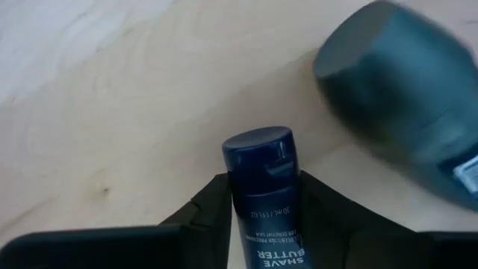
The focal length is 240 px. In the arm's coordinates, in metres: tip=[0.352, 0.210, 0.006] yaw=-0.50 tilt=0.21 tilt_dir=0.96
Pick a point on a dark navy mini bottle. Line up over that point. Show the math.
Dark navy mini bottle: at (263, 195)
Spot straight below the gripper: (263, 178)
Error right in the picture ≈ -0.002 m
Error up in the picture ≈ 0.002 m
Picture right, in the arm's axes = (cos(yaw), sin(yaw)) = (cos(-0.50), sin(-0.50)) = (0.878, -0.479)
Picture up, in the arm's axes = (-sin(yaw), cos(yaw)) = (0.479, 0.878)
Move = error right * picture right + error up * picture up = -0.002 * (0.878, -0.479) + 0.002 * (0.479, 0.878) = (-0.001, 0.003) m
Target = tip + move = (0.352, 0.210) + (-0.001, 0.003) = (0.351, 0.213) m
Distance to move = sqrt((-0.001)^2 + 0.003^2) = 0.003 m
Lined up to begin with (within 0.02 m)? 0.003 < 0.02, so yes
